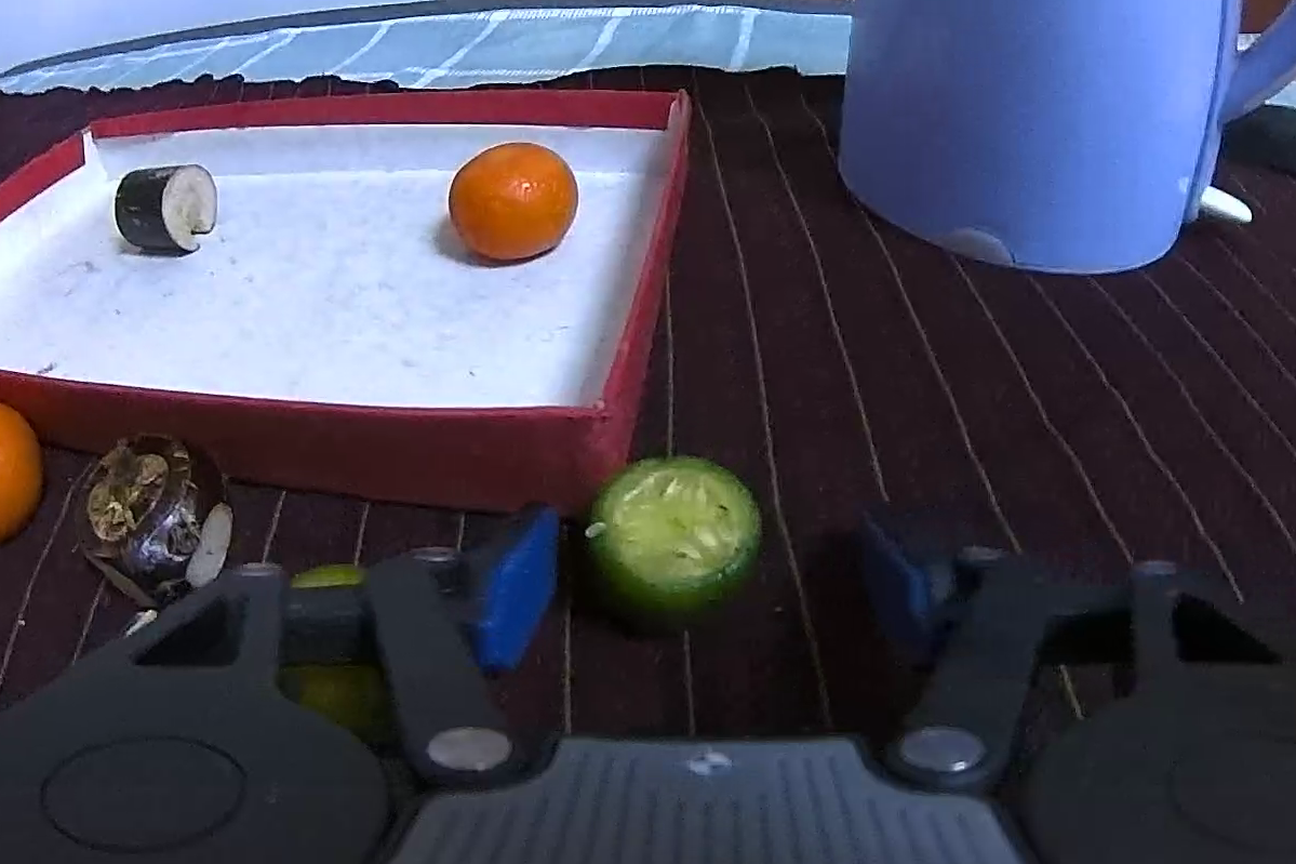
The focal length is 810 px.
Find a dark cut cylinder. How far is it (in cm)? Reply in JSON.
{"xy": [165, 210], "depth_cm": 25.7}
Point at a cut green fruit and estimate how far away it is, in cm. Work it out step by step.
Position in the image: (673, 556)
Opposite edges: (591, 562), (757, 507)
Size in pixels = √((757 - 591)² + (562 - 507)²) = 175 px
Physical size ≈ 3.2 cm
Distance = focal length × physical size / size in pixels = 810 × 3.2 / 175 = 14.8 cm
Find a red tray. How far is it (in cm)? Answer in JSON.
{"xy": [301, 442], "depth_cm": 15.9}
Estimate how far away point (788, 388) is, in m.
0.211
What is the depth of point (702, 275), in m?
0.258
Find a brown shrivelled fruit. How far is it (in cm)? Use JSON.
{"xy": [151, 513], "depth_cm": 14.3}
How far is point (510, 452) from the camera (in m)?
0.157
